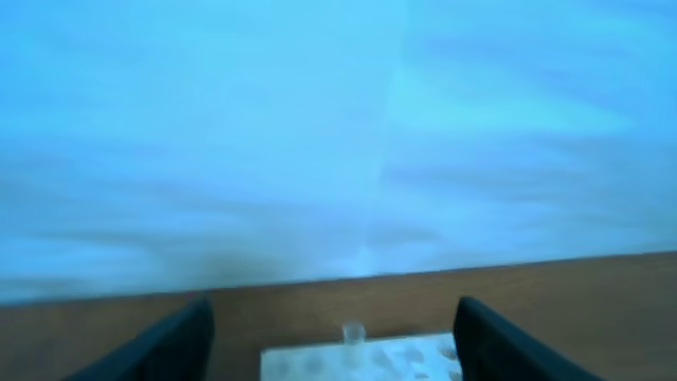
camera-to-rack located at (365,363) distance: 288 mm.
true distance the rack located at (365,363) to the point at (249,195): 198 mm.
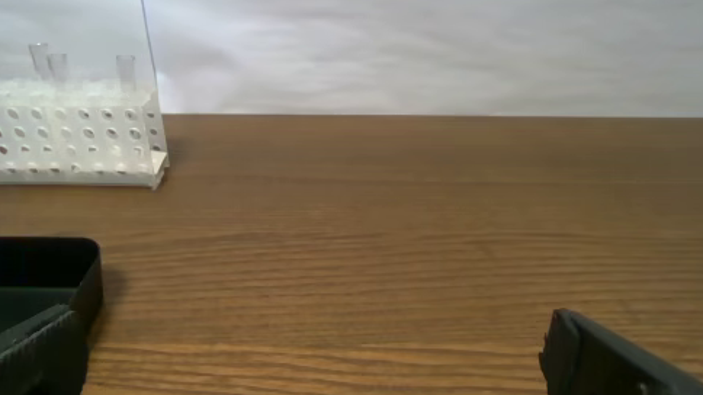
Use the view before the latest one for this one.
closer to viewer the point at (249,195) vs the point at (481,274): The point at (249,195).
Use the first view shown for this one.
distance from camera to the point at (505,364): 65 mm.
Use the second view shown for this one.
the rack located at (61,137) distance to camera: 435 mm.
